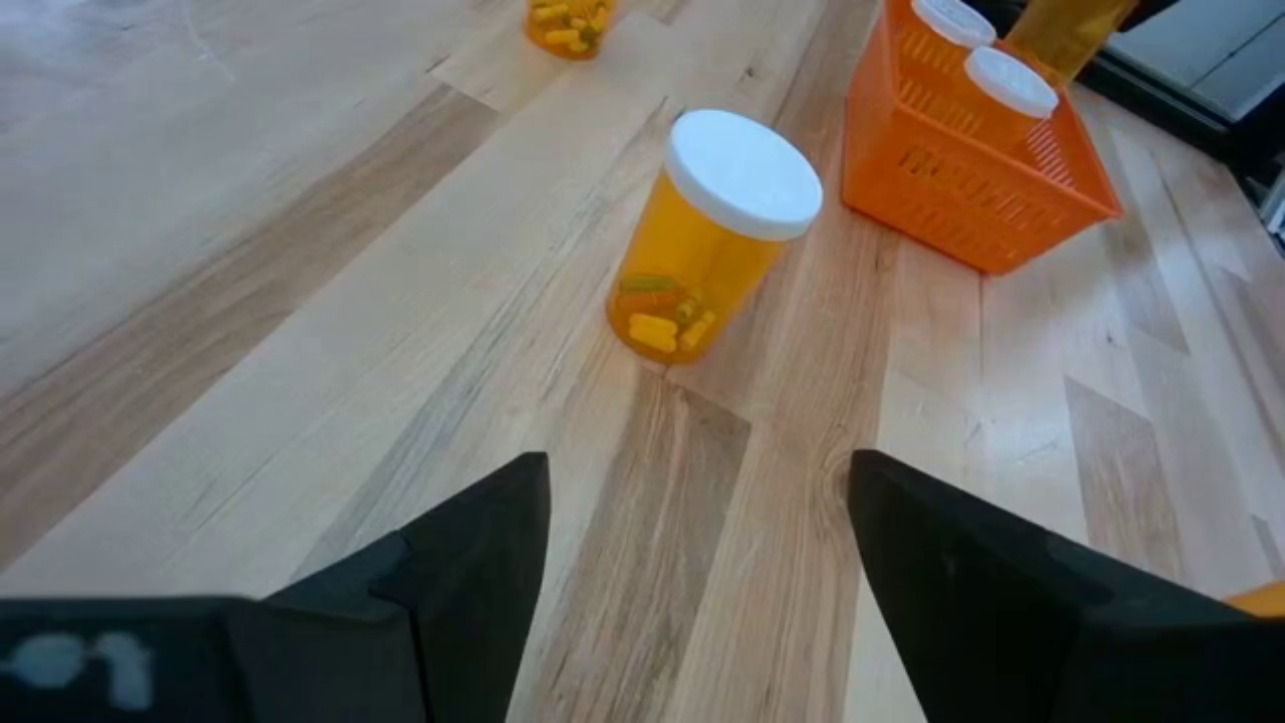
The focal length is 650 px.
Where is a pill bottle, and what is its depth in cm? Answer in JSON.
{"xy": [733, 201], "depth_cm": 16.1}
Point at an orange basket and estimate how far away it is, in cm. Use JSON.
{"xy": [992, 203], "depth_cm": 28.1}
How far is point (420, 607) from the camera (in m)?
0.060
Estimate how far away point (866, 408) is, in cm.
23.3
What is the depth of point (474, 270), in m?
0.208
